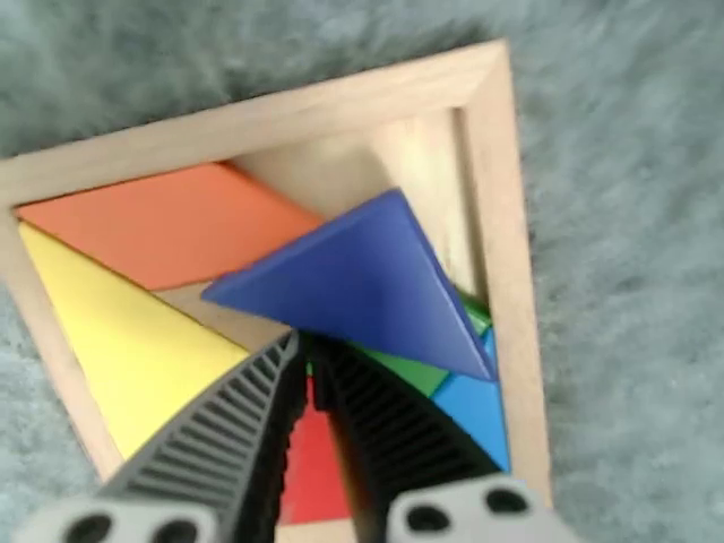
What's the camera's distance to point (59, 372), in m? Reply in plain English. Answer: The estimated depth of point (59, 372) from the camera is 0.121m.
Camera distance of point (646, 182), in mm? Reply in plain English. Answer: Point (646, 182) is at a depth of 96mm.
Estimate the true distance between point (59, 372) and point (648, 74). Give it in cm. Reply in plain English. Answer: distance from point (59, 372) to point (648, 74) is roughly 13.6cm
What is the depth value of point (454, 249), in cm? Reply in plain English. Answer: In camera coordinates, point (454, 249) has a depth of 10.6cm.
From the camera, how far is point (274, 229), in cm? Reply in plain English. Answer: The distance between the lens and point (274, 229) is 10.2cm.
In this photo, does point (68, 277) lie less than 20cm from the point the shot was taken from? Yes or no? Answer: yes
